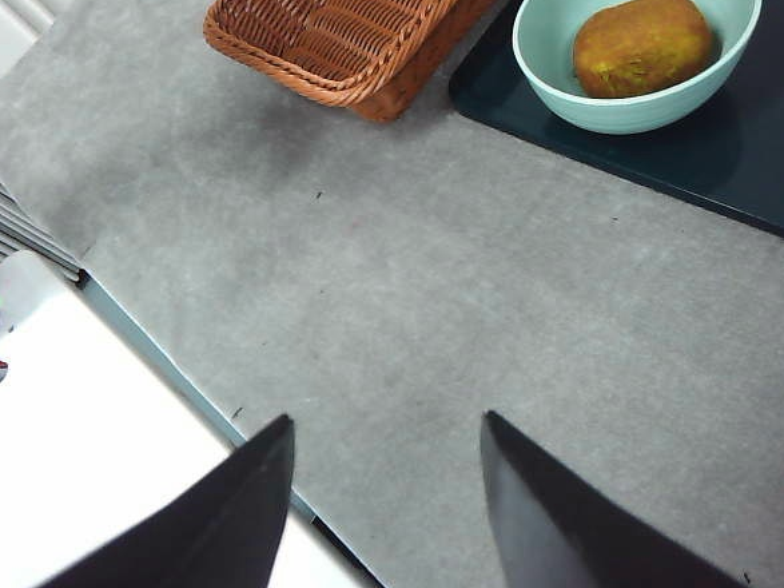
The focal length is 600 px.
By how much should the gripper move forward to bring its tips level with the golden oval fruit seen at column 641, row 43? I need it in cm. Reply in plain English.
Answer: Looking down the gripper's axis, the fingertips are behind the golden oval fruit seen at column 641, row 43 by 23.8 cm.
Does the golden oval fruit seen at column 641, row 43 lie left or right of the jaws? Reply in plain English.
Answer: In the photo, the golden oval fruit seen at column 641, row 43 is found to the right of the gripper.
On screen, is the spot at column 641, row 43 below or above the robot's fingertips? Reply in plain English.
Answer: In the photo, the spot at column 641, row 43 is above the robot's fingertips.
